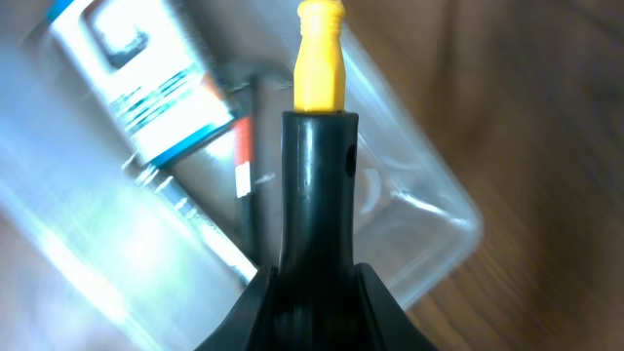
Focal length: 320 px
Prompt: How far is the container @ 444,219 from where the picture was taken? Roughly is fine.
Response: It's about 272 mm away.

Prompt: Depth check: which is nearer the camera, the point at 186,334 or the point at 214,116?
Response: It looks like the point at 214,116 is nearer.

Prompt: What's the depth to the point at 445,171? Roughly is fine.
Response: I'd say 267 mm.

